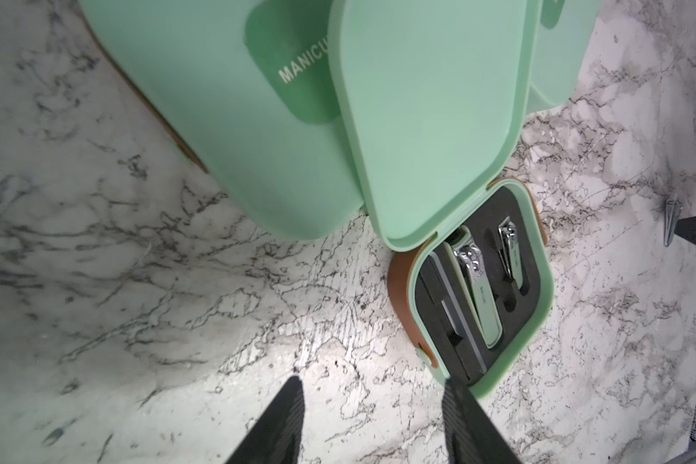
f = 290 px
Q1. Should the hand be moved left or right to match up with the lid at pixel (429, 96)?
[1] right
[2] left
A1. 1

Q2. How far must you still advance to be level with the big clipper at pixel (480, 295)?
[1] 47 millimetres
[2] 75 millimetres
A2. 2

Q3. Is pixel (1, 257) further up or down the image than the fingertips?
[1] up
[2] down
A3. 1

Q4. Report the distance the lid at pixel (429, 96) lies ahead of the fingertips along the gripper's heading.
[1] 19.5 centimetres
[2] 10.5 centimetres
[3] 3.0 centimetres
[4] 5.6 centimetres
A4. 4

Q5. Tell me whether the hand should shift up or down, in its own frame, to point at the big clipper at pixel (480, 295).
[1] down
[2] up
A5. 1

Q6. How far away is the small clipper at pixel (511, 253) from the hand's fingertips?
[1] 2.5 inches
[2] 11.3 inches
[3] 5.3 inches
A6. 3

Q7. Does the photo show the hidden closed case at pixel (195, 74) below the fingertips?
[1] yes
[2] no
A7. 2

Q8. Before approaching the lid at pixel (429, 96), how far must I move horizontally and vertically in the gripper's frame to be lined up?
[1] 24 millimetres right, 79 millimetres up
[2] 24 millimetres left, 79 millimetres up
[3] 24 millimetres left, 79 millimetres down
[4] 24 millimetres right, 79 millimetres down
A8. 1

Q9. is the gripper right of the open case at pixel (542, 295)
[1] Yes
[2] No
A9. 2

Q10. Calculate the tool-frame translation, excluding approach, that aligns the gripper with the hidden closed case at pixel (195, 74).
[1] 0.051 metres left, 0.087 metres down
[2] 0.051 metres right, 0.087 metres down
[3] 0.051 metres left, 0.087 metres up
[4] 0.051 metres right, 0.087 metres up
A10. 3

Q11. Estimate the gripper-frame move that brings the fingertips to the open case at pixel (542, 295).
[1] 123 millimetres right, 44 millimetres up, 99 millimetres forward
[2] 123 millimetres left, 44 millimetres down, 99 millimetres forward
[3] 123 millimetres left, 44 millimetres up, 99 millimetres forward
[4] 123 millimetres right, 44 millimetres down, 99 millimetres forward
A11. 4

